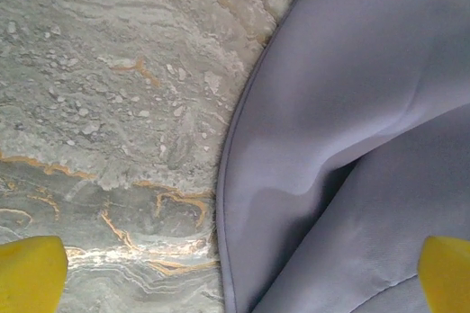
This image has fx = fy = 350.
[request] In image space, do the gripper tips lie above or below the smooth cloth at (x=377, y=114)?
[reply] below
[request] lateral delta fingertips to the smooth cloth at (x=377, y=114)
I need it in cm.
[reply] 7.5 to the right
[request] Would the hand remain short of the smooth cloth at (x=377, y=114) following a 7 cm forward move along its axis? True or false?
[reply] true
